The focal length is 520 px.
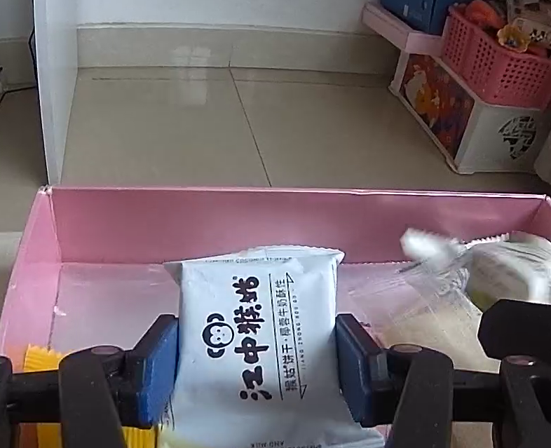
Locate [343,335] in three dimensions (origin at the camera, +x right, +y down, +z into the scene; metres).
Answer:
(0.018, 0.029, 0.135)

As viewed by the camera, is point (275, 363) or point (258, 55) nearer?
point (275, 363)

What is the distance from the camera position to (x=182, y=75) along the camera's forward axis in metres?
1.04

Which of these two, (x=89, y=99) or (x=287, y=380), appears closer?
(x=287, y=380)

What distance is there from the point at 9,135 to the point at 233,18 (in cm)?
52.4

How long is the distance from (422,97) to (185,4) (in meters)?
0.53

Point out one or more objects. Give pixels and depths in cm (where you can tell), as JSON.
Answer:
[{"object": "white-and-blue biscuit packet", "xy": [260, 348], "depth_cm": 14.0}, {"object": "clear wrapper", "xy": [428, 313]}, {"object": "pink box", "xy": [295, 214], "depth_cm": 23.2}, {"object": "pink basket", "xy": [505, 67], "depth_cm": 77.1}]

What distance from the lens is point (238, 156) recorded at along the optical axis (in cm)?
86.8

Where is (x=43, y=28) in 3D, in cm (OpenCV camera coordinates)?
(-28.8, -24.3, 57.3)

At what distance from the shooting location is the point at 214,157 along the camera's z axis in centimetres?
85.7

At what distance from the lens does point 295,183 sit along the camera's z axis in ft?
2.77

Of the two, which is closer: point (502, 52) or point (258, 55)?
point (502, 52)

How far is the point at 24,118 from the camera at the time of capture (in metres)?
0.84

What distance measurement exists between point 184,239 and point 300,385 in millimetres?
113

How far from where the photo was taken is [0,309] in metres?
0.20

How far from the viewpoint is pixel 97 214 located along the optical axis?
21.5 centimetres

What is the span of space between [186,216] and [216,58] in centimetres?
93.0

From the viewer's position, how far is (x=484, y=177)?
3.128ft
